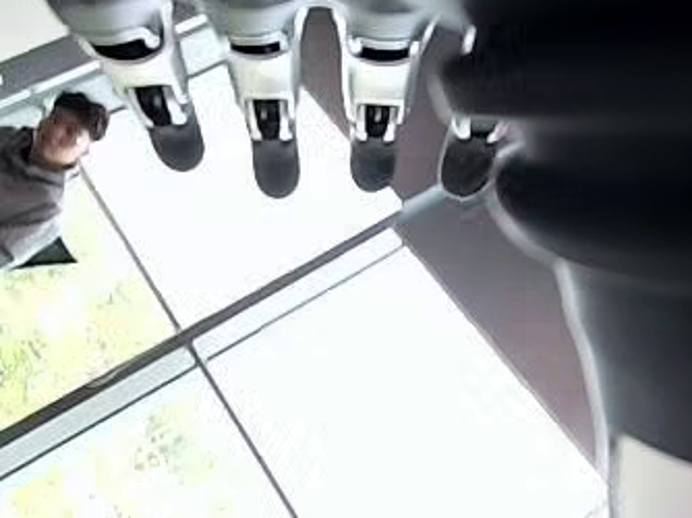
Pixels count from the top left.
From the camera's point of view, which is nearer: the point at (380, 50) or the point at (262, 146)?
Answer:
The point at (380, 50)
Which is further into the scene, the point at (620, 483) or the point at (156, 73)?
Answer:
The point at (156, 73)
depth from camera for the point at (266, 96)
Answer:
16.5 centimeters
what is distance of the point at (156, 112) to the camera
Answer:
16.1 centimeters
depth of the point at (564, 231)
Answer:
6.0 centimeters
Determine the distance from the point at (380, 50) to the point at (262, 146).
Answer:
5.3 centimeters
